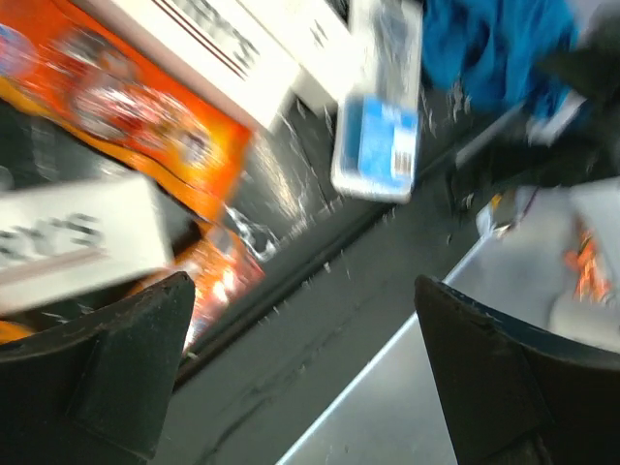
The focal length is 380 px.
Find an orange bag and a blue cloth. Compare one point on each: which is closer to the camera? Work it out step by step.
Orange bag: at (70, 73), depth ≈ 19.9 cm
Blue cloth: at (485, 43), depth ≈ 40.1 cm
Depths: 19.9 < 40.1
Closer to the camera: orange bag
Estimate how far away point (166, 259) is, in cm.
23.1
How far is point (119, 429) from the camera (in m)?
0.090
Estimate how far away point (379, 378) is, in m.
0.397
